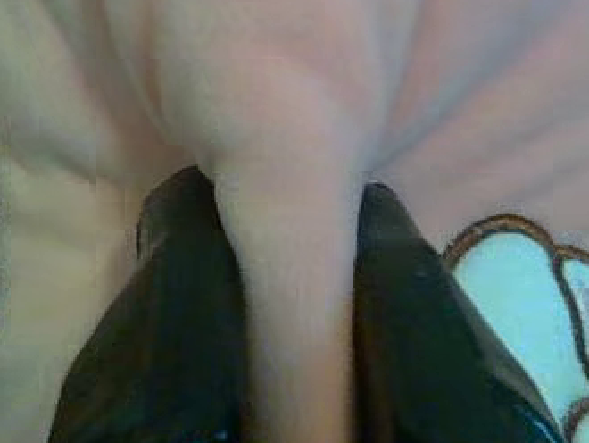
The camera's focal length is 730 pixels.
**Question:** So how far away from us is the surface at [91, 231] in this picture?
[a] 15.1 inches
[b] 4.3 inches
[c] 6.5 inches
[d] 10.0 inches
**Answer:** b

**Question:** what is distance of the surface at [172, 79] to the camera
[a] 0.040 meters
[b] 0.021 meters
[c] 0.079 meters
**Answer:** c

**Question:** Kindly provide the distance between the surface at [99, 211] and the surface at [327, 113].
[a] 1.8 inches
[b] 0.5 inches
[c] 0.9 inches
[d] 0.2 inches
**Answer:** a

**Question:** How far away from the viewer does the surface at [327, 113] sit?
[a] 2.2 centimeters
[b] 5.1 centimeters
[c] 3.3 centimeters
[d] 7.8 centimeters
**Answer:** d

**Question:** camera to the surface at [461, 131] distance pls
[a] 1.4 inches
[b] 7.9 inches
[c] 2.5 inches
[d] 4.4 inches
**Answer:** d

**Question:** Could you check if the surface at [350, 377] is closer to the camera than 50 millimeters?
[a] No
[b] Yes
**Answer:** a

